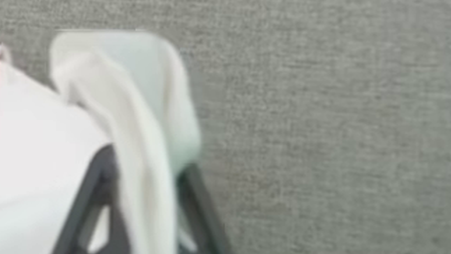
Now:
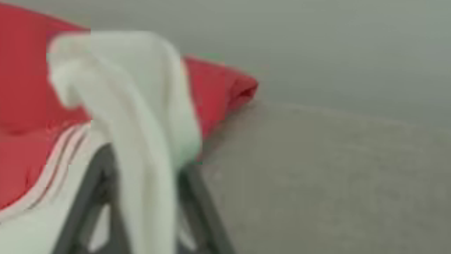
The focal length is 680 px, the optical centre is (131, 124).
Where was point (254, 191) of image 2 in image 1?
out of view
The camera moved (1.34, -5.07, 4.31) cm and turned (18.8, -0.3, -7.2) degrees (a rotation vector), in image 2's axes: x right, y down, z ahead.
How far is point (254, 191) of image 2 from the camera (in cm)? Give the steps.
Same point in image 1: out of view, so can't triangulate
Estimated depth ~ 23.2 cm
